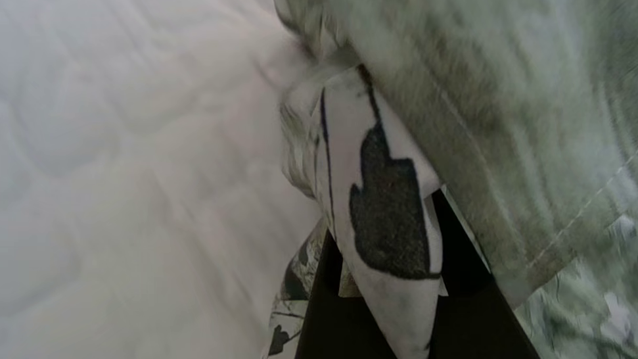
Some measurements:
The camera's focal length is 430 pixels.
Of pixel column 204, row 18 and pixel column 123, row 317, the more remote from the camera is pixel column 204, row 18.
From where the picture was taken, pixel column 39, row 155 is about 316mm away.
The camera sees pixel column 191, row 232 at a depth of 322mm.
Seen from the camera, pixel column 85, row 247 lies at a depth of 305mm.
